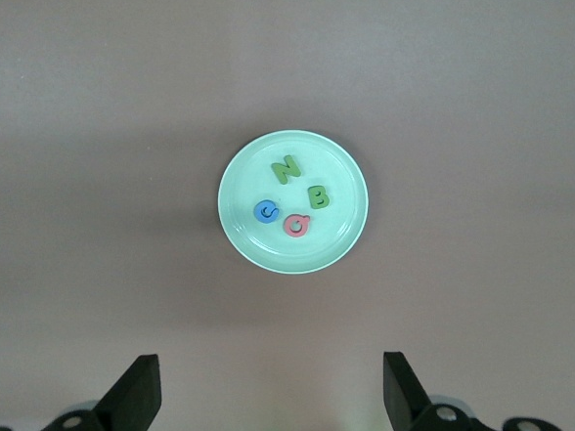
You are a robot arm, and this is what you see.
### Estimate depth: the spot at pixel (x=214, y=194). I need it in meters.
I'd estimate 0.528 m.

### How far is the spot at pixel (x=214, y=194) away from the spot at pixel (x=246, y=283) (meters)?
Just about 0.143 m.

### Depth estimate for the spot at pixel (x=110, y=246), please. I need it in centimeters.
It's roughly 55.9 cm from the lens.

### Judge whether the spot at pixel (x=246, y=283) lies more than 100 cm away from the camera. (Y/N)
N

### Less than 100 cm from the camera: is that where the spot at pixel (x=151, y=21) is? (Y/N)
Y

